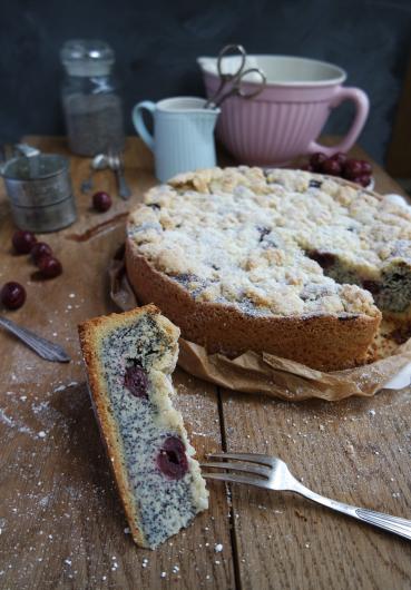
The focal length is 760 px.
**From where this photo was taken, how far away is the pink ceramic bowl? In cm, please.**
102.3

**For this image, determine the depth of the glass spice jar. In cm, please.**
108.8

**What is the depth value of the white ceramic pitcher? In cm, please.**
101.8

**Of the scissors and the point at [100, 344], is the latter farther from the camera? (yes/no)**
no

